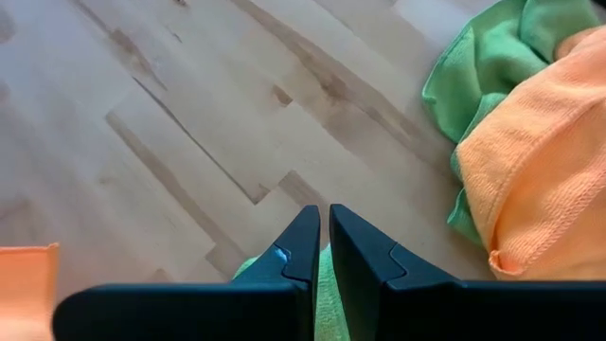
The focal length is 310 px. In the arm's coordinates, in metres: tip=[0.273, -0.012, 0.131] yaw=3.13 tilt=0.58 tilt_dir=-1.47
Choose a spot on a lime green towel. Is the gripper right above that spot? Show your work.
Lime green towel: pixel (502, 50)
Where the gripper would land: (327, 229)
Error right in the picture ≈ 0.149 m
Error up in the picture ≈ 0.149 m
Picture right, in the arm's axes = (cos(yaw), sin(yaw)) = (cos(3.13), sin(3.13)) = (-1.000, 0.012)
Picture up, in the arm's axes = (-sin(yaw), cos(yaw)) = (-0.012, -1.000)
Move = error right × picture right + error up × picture up = 0.149 × (-1.000, 0.012) + 0.149 × (-0.012, -1.000) = (-0.151, -0.147) m
Goal = tip + move = (0.273, -0.012) + (-0.151, -0.147) = (0.122, -0.159) m
Distance to move = √((-0.151)² + (-0.147)²) = 0.211 m
Lined up (within 0.02 m)? 0.211 ≥ 0.02, so no
